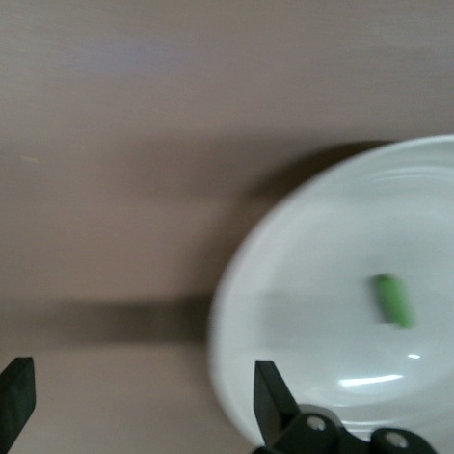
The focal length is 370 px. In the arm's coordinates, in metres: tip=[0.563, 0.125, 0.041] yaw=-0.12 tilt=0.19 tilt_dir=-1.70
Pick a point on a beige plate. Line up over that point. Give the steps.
Beige plate: pixel (323, 241)
Where the gripper would land: (152, 314)
Gap right in the image: about 0.088 m
Gap up in the image: about 0.045 m
Image right, in the arm's axes = (cos(yaw), sin(yaw)) = (cos(-0.12), sin(-0.12)) = (0.993, -0.120)
Image up, in the arm's axes = (-sin(yaw), cos(yaw)) = (0.120, 0.993)
Move = gap right * image right + gap up * image up = 0.088 * (0.993, -0.120) + 0.045 * (0.120, 0.993) = (0.093, 0.034) m
Target = tip + move = (0.563, 0.125) + (0.093, 0.034) = (0.656, 0.159) m
Distance to move = sqrt(0.093^2 + 0.034^2) = 0.099 m
Lined up before the move (within 0.02 m)? 0.099 >= 0.02, so no
